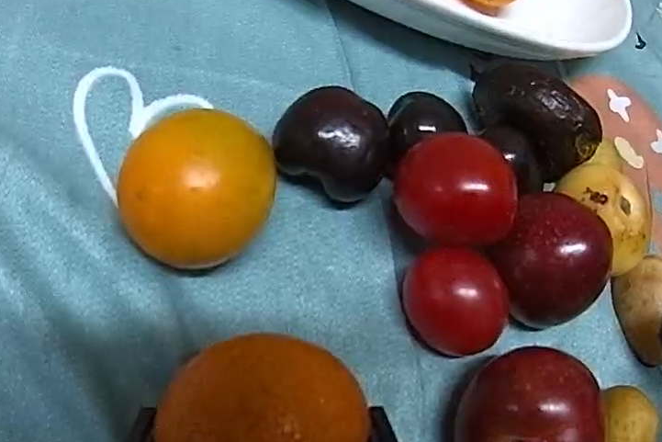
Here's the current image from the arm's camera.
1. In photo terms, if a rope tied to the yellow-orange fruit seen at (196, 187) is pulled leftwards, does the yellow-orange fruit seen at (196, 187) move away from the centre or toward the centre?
Away from the centre
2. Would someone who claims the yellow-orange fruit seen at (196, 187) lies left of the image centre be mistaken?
No
